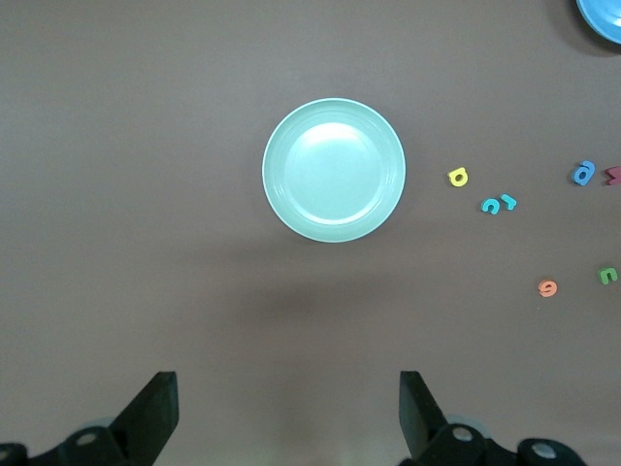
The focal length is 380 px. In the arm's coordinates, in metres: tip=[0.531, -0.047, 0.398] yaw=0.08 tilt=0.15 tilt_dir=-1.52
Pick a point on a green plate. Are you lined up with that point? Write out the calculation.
Green plate: at (333, 171)
Spot straight below the gripper: (307, 215)
Gap right in the image: about 0.039 m
Gap up in the image: about 0.062 m
Image right, in the arm's axes = (cos(yaw), sin(yaw)) = (cos(0.08), sin(0.08)) = (0.997, 0.080)
Image up, in the arm's axes = (-sin(yaw), cos(yaw)) = (-0.080, 0.997)
Move = gap right * image right + gap up * image up = 0.039 * (0.997, 0.080) + 0.062 * (-0.080, 0.997) = (0.034, 0.065) m
Goal = tip + move = (0.531, -0.047) + (0.034, 0.065) = (0.565, 0.018) m
Length of the move = sqrt(0.034^2 + 0.065^2) = 0.073 m
Lined up (within 0.02 m)? 0.073 >= 0.02, so no
